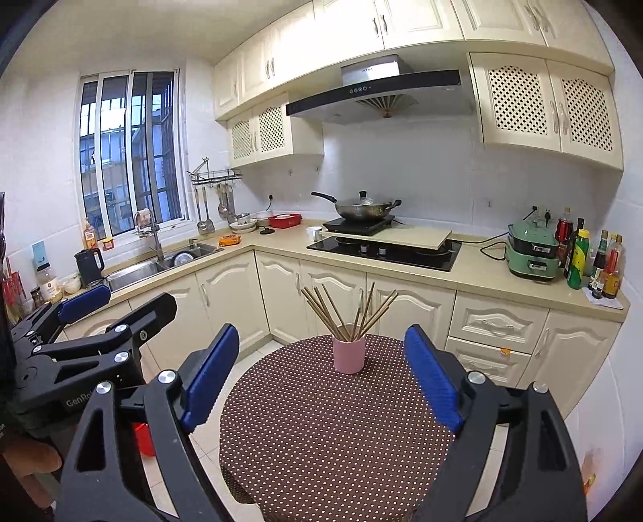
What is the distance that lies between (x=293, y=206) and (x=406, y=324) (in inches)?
53.15

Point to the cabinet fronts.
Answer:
(321, 297)

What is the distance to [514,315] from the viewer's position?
0.68 metres

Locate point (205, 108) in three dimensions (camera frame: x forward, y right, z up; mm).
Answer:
(1509, -914, 1207)

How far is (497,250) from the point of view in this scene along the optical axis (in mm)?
1032

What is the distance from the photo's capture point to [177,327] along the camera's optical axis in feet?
3.81

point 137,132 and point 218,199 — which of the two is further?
point 218,199

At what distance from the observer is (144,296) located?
99.1cm

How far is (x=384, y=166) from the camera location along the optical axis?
4.558 feet

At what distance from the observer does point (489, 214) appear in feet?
3.57

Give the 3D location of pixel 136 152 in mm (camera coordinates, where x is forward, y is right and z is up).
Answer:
(1270, -1329, 782)

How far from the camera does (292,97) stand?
4.197 ft

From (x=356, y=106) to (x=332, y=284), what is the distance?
89.4 cm

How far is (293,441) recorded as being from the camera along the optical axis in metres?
0.39

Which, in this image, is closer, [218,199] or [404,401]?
[404,401]

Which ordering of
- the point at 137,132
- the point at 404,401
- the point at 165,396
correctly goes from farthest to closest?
1. the point at 137,132
2. the point at 404,401
3. the point at 165,396

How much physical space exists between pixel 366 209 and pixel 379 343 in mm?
716

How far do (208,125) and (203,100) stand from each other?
9.26 inches
